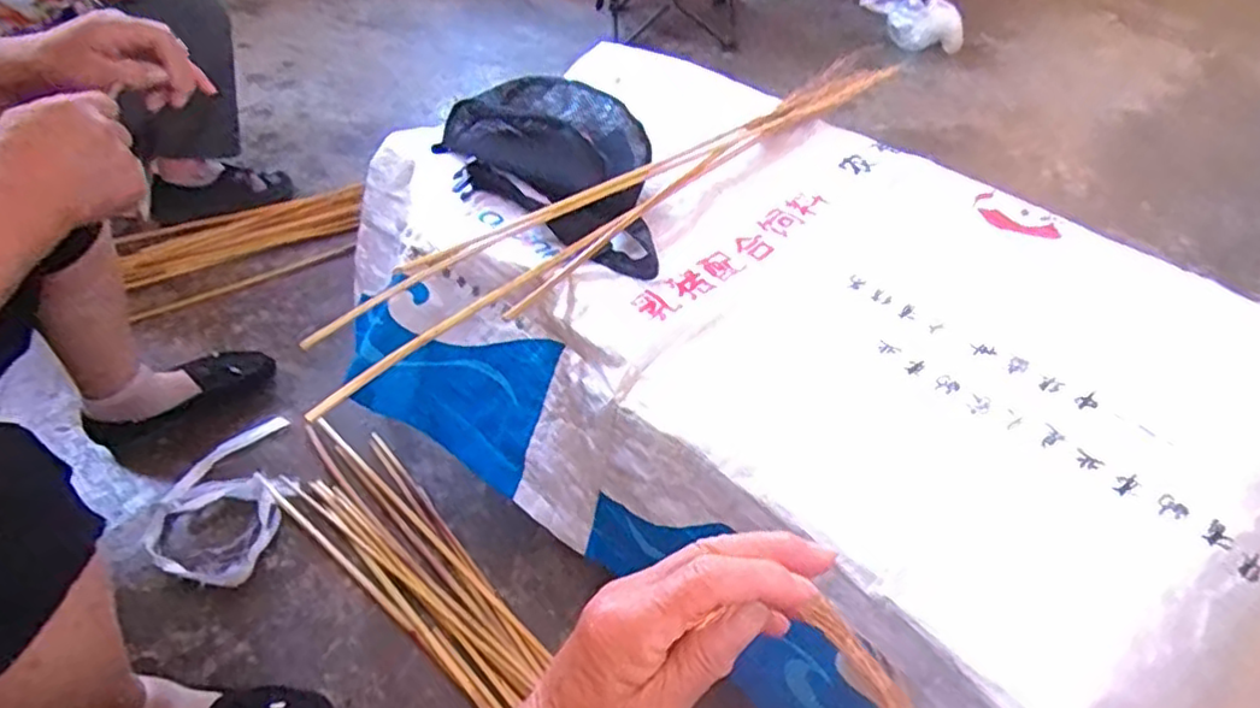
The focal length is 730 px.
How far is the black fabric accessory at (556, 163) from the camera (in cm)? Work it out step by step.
Edges: (432, 145), (658, 268)
Actual size ≈ 30.0 cm
Size in the image = √((658 − 432)² + (268 − 145)²) = 257 px
Depth = focal length × actual size / size in the image = 730 × 30.0 / 257 = 85.2 cm
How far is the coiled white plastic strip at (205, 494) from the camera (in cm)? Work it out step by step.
Edges: (283, 416), (182, 579)
Actual size ≈ 25.4 cm
Size in the image = √((283 − 182)² + (579 − 416)²) = 192 px
Depth = focal length × actual size / size in the image = 730 × 25.4 / 192 = 96.6 cm
